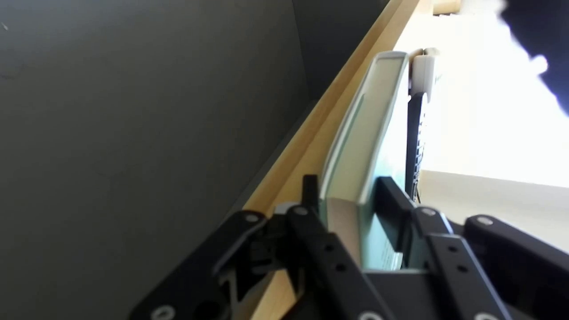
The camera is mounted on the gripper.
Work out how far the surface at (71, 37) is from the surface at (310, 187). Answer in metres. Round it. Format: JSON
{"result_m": 0.26}
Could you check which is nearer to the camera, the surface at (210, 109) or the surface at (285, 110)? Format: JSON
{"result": "surface at (210, 109)"}
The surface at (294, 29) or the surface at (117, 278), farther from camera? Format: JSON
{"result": "surface at (294, 29)"}
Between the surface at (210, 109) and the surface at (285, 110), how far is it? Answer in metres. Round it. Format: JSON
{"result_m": 0.21}
